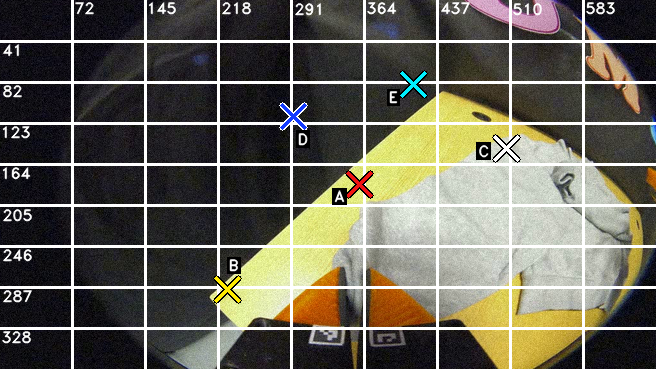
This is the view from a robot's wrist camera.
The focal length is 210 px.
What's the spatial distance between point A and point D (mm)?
Just about 430 millimeters.
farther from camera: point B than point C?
No.
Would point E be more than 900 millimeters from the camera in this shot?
No.
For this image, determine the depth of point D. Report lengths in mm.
Roughly 574 millimeters from the viewpoint.
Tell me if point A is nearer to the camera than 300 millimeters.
Yes.
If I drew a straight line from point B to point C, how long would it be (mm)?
It's about 452 millimeters.
